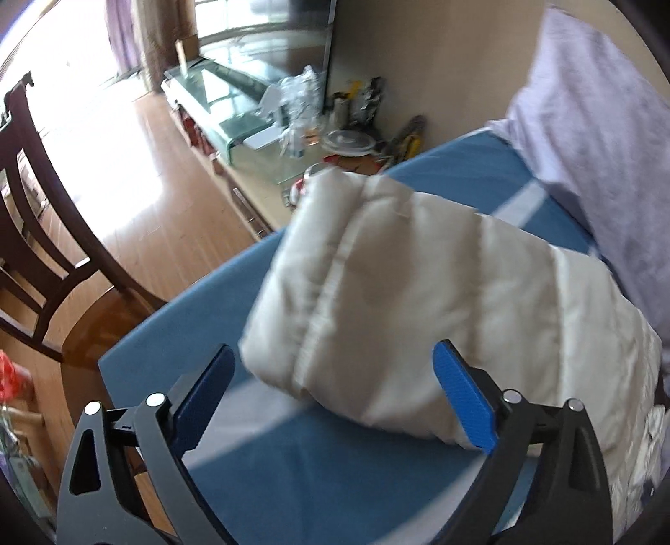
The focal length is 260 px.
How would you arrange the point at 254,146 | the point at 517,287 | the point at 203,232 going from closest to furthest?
the point at 517,287
the point at 254,146
the point at 203,232

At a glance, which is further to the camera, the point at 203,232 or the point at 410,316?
the point at 203,232

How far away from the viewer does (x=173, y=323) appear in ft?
0.447

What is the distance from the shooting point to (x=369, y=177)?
0.512 ft

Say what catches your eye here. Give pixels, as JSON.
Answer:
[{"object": "dark chair", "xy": [46, 235]}, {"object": "cluttered glass-topped cabinet", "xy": [268, 122]}]

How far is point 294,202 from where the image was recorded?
582 millimetres

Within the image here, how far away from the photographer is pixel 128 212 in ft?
3.090

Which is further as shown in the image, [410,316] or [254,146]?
[254,146]

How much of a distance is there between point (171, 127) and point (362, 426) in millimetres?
1870

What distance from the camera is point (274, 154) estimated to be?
0.588 metres

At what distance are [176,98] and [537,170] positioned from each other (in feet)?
4.559

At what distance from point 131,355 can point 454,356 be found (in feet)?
0.596

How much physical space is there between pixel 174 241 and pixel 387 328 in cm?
102.2

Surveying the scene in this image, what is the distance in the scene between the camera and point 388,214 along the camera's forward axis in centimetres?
14.4

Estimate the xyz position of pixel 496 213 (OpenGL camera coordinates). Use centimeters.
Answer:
(15.5, 5.7, -20.9)

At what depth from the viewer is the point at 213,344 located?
13.4cm

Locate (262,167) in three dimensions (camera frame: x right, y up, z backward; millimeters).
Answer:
(-178, 264, -595)

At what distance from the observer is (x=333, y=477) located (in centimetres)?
10.9
